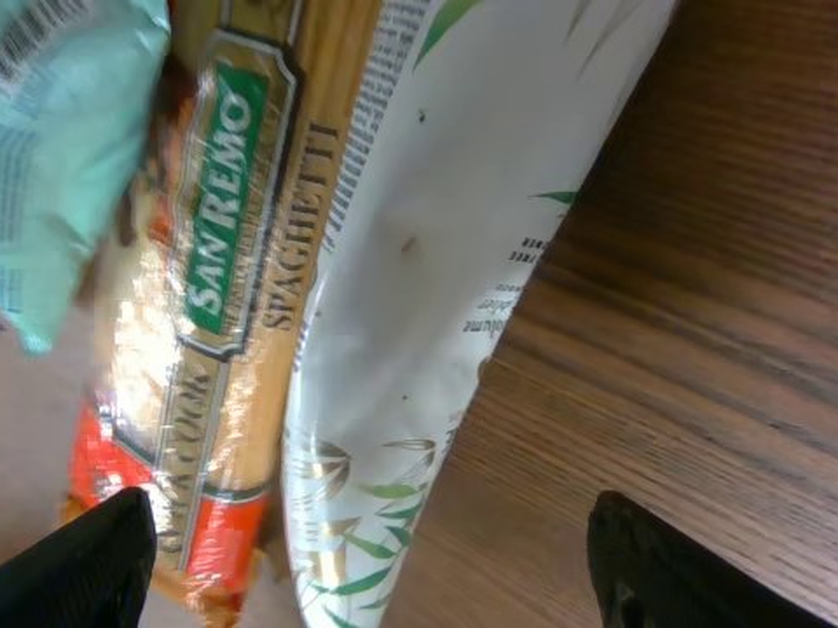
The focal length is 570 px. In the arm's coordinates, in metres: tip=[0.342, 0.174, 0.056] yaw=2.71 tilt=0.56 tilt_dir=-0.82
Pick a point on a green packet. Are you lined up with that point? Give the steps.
Green packet: pixel (56, 60)
Where the gripper would land: (462, 427)
Offset right in the image ≈ -0.080 m
Offset up in the image ≈ 0.081 m
Image right, in the arm's axes = (cos(yaw), sin(yaw)) = (cos(2.71), sin(2.71)) = (-0.908, 0.418)
Image up, in the arm's axes = (-sin(yaw), cos(yaw)) = (-0.418, -0.908)
Move = offset right · image right + offset up · image up = -0.080 · (-0.908, 0.418) + 0.081 · (-0.418, -0.908) = (0.039, -0.107) m
Target = tip + move = (0.342, 0.174) + (0.039, -0.107) = (0.381, 0.067) m
Length of the move = √(0.039² + (-0.107)²) = 0.114 m
Lined up (within 0.02 m)? 0.114 ≥ 0.02, so no
